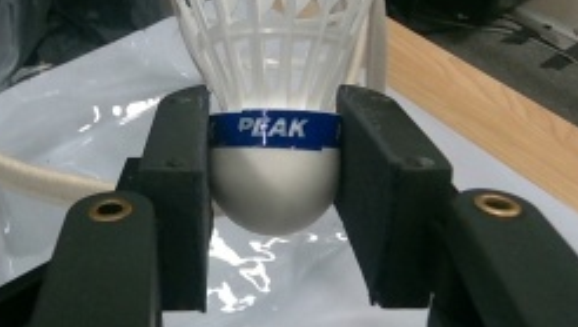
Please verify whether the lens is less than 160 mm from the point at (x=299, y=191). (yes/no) Yes
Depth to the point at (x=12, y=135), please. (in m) 0.415 m
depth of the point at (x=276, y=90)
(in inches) 3.9 in
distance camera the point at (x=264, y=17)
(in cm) 9.4 cm
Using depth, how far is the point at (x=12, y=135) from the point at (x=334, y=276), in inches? 11.5 in
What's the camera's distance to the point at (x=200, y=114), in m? 0.096 m
